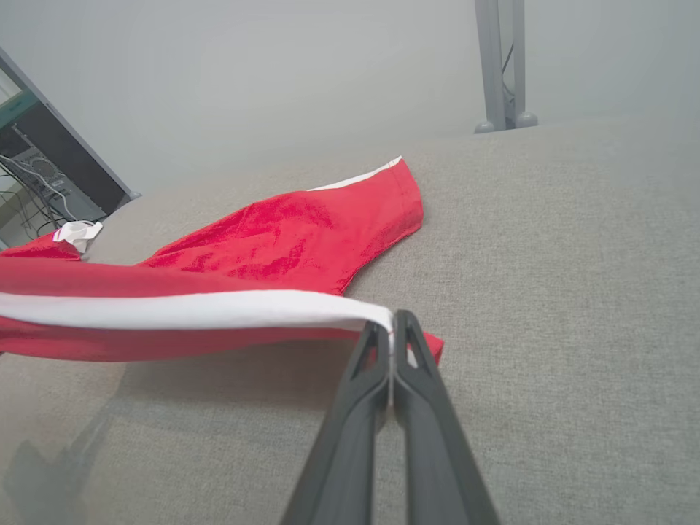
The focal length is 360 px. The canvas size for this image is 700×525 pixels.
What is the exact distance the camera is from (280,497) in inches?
8.61

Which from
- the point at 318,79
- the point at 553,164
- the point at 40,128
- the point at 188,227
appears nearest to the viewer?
the point at 553,164

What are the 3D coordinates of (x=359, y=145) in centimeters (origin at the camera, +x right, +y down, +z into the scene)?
(2.1, -25.3, 80.5)

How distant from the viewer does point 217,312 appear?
13.2cm

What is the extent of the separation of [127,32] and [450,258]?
2.722 feet

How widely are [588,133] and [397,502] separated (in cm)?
38.7

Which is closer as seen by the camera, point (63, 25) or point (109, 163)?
point (63, 25)

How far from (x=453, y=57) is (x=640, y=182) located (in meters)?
0.464

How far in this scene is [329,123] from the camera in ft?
2.591

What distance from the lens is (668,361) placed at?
0.179 metres

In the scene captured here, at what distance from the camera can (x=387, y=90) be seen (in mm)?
708

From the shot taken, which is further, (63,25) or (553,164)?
(63,25)

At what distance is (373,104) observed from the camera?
2.408 feet

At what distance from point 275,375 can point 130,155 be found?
37.77 inches

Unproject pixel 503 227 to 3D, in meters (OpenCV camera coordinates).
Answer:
(0.128, -0.029, 0.291)

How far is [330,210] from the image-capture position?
36.3cm

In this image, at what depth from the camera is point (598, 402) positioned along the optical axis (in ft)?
0.591
